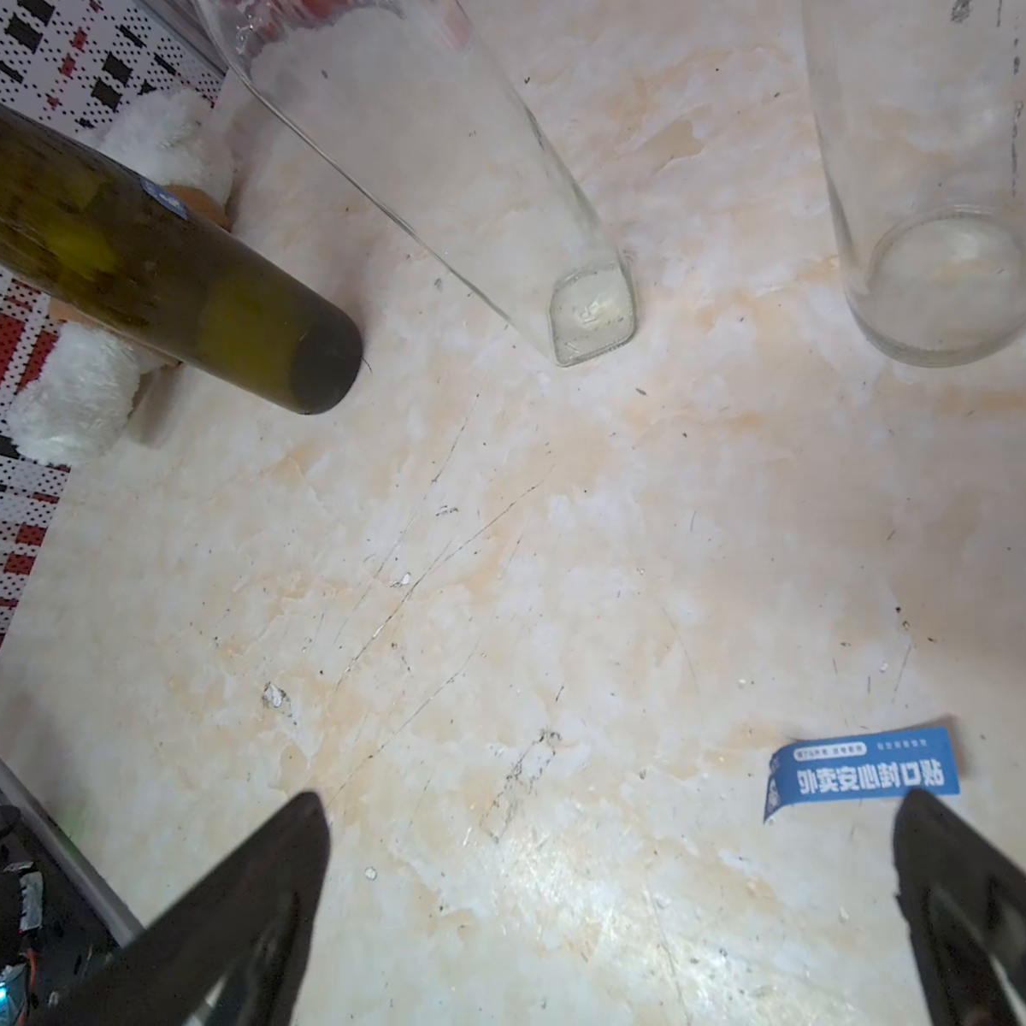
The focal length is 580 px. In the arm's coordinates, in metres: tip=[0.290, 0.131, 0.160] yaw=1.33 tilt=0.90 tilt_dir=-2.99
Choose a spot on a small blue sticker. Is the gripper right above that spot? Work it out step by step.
Small blue sticker: pixel (161, 197)
Going straight down, the gripper lands at: (769, 773)
Error right in the image ≈ -0.266 m
Error up in the image ≈ 0.258 m
Image right, in the arm's axes = (cos(yaw), sin(yaw)) = (cos(1.33), sin(1.33)) = (0.238, 0.971)
Image up, in the arm's axes = (-sin(yaw), cos(yaw)) = (-0.971, 0.238)
Move = error right × image right + error up × image up = -0.266 × (0.238, 0.971) + 0.258 × (-0.971, 0.238) = (-0.314, -0.197) m
Goal = tip + move = (0.290, 0.131) + (-0.314, -0.197) = (-0.024, -0.066) m
Distance to move = √((-0.314)² + (-0.197)²) = 0.371 m
Lined up (within 0.02 m)? 0.371 ≥ 0.02, so no
